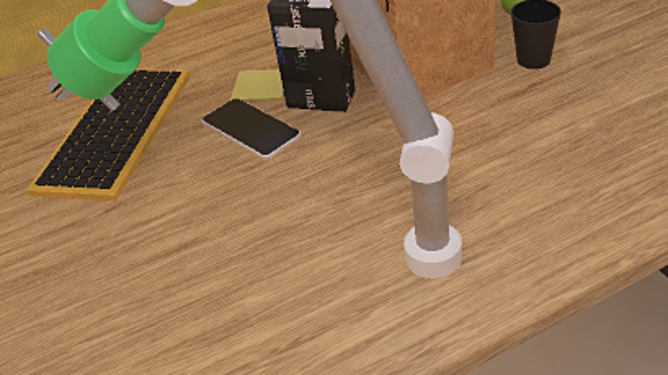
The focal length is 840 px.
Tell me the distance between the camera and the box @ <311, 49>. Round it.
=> Approx. 1.2 m.
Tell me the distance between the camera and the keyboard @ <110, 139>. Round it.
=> Approx. 1.2 m.
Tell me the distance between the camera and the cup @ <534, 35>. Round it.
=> Approx. 1.2 m.
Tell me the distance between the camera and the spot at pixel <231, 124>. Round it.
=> Approx. 1.3 m.
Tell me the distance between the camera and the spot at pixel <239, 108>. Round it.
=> Approx. 1.3 m.
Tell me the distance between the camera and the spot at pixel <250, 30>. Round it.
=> Approx. 1.5 m.
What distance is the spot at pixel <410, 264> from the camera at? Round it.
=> Approx. 1.0 m.
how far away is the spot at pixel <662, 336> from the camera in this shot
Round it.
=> Approx. 1.8 m.
